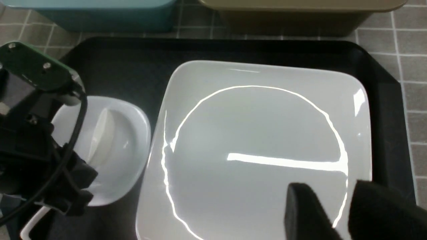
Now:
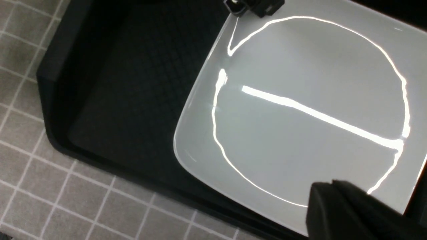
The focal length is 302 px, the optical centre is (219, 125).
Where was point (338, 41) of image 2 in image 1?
[263, 98]
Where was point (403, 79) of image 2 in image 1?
[325, 113]
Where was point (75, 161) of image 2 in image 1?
out of view
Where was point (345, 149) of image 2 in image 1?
hidden
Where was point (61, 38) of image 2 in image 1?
hidden
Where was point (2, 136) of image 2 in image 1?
out of view
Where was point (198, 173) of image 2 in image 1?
out of view
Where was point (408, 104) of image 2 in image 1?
[340, 132]
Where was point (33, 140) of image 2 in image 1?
out of view
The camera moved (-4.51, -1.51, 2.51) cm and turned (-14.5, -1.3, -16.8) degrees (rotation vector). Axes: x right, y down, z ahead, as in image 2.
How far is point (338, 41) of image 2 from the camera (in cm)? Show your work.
Match in image 1: (263, 98)
Lens distortion: small
Without the rotation = (263, 98) rotated by (14.5, 1.3, 16.8) degrees = (290, 34)
Disparity in x = 290 − 338 = -48 px
Pixels from centre = 290 − 219 = 71 px
Depth = (focal length × move right − pixels from centre × move ahead) ÷ disparity = (302 × (-4.51) − 71 × 2.51) ÷ (-48) = (-1362.02 − 178.21) ÷ (-48) = -1540.23 ÷ (-48) = 32.1 cm
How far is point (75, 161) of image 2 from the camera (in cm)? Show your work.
Match in image 1: out of view, so can't triangulate
Estimated depth ≈ 33.4 cm
